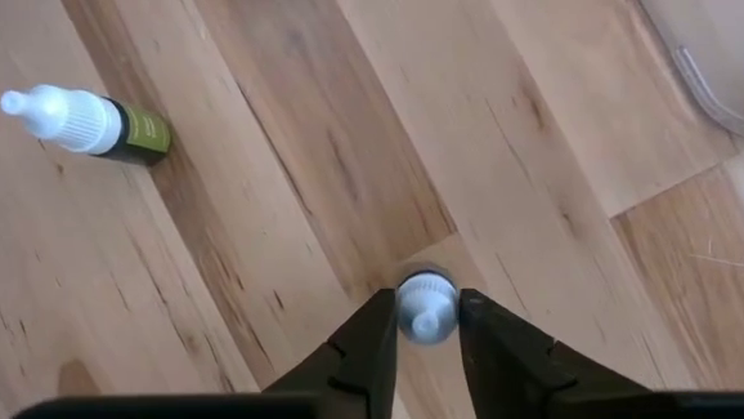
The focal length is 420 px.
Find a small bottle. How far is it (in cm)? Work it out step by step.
Position in the image: (97, 126)
Edge pixels: (75, 151), (94, 94)
Apparent span = √((94 − 75)² + (151 − 94)²) = 60 px
Real span ≈ 1.7 cm
Distance = focal length × real span ÷ apparent span = 420 × 1.7 ÷ 60 = 11.9 cm
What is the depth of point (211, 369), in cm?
14.8
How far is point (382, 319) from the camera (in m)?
0.085
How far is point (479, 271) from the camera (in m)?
0.137
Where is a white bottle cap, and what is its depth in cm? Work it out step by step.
Position in the image: (71, 117)
Edge pixels: (52, 141), (68, 91)
Apparent span = √((68 − 52)² + (141 − 91)²) = 52 px
Real span ≈ 1.4 cm
Distance = focal length × real span ÷ apparent span = 420 × 1.4 ÷ 52 = 11.3 cm
